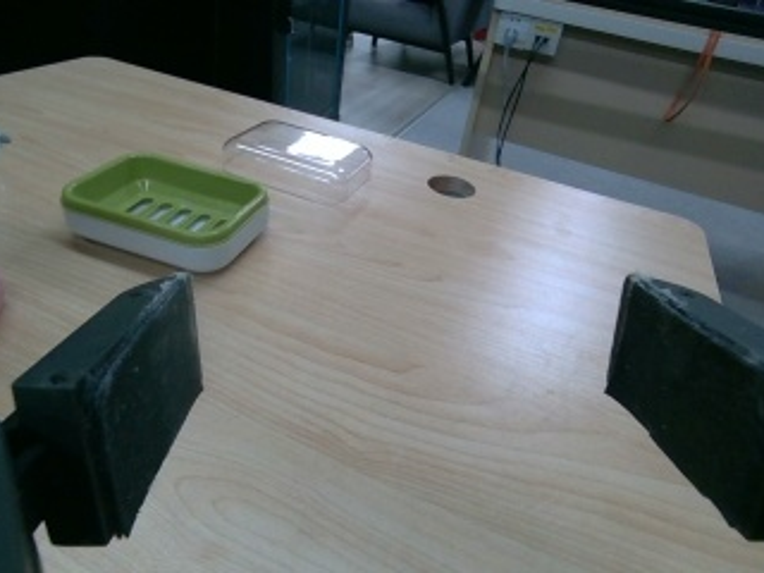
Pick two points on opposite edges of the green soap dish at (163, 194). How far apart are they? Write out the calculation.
Actual size ≈ 13.3 cm
Edges: (73, 181), (253, 235)
Apparent size = √((253 − 73)² + (235 − 181)²) = 188 px
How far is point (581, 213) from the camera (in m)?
0.505
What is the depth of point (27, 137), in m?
0.530
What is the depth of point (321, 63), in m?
2.267
